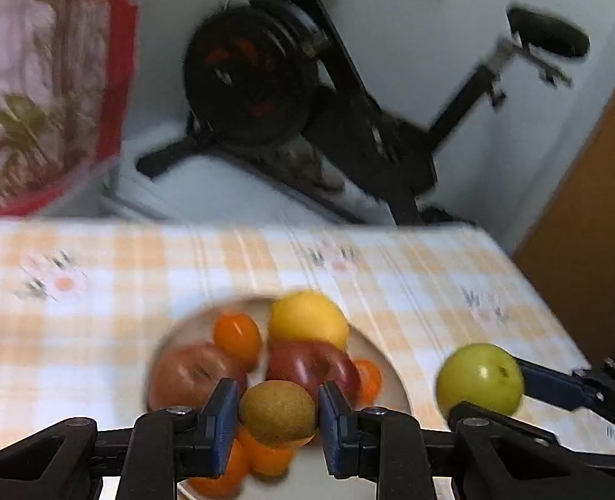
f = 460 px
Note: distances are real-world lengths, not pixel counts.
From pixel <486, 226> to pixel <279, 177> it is 69.6 centimeters.
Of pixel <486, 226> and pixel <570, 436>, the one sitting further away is pixel <486, 226>.
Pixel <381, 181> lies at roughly 125.9 centimeters from the camera.
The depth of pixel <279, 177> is 147.4 centimeters.
